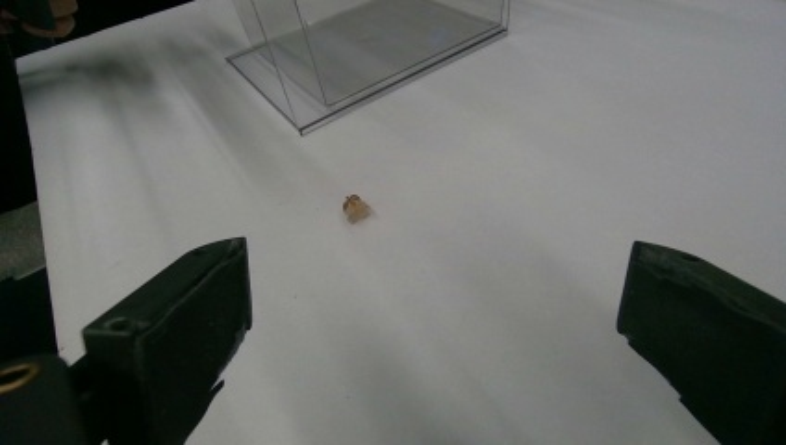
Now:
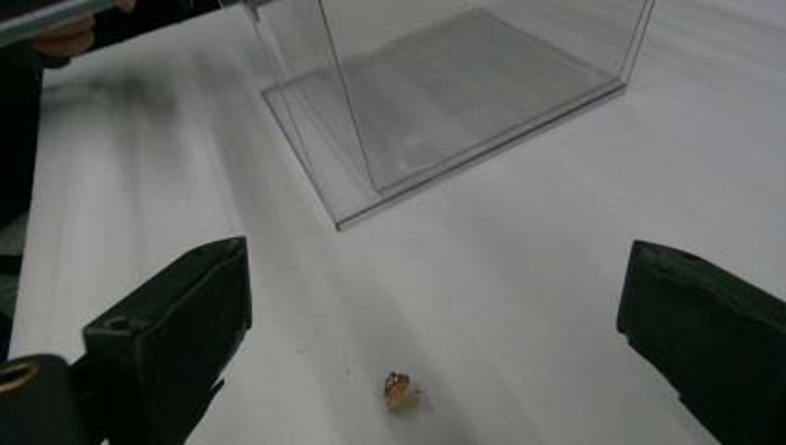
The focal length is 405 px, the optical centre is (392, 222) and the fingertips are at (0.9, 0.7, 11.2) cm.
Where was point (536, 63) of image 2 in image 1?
[441, 21]
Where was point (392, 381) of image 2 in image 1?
[347, 198]
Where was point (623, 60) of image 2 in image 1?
[500, 11]
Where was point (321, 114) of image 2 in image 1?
[281, 65]
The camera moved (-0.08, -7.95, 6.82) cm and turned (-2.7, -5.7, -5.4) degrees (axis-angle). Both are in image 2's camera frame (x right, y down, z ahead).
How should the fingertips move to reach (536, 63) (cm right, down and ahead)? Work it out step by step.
In image 1: (441, 21)
Lens distortion: small
Corrected for the turn = (441, 21) rotated by (2.7, 5.7, 5.4) degrees = (505, 0)
Parallax in y = 0 - 63 = -63 px
Pixels from centre = 0 - 222 = -222 px
Depth = (focal length * move down - pixels from centre * move ahead) / parallax = (405 * (-7.95) - (-222) * 6.82) / (-63) = (-3219.75 - (-1514.04)) / (-63) = -1705.71 / (-63) = 27.1 cm
Right of the camera = (x - centre x) * depth / focal length = (536 - 392) * 27.1 / 405 = 9.6 cm
Down from the camera = (y - centre y) * depth / focal length = (63 - 222) * 27.1 / 405 = -10.6 cm
From the fingertips = (right, down, depth) - fingertips = (9.6, -10.6, 27.1) - (0.9, 0.7, 11.2) = (8.7, -11.3, 15.9) cm
Between the fingers? no
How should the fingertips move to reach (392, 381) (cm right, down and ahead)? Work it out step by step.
In image 1: (347, 198)
Lens distortion: small
Corrected for the turn = (347, 198) rotated by (2.7, 5.7, 5.4) degrees = (391, 177)
Parallax in y = 177 - 381 = -204 px
Pixels from centre = 177 - 222 = -45 px
Depth = (focal length * move down - pixels from centre * move ahead) / parallax = (405 * (-7.95) - (-45) * 6.82) / (-204) = (-3219.75 - (-306.9)) / (-204) = -2912.85 / (-204) = 14.3 cm
Right of the camera = (x - centre x) * depth / focal length = (392 - 392) * 14.3 / 405 = 0.0 cm
Down from the camera = (y - centre y) * depth / focal length = (381 - 222) * 14.3 / 405 = 5.6 cm
From the fingertips = (right, down, depth) - fingertips = (0.0, 5.6, 14.3) - (0.9, 0.7, 11.2) = (-0.9, 4.9, 3.1) cm
Between the fingers? no
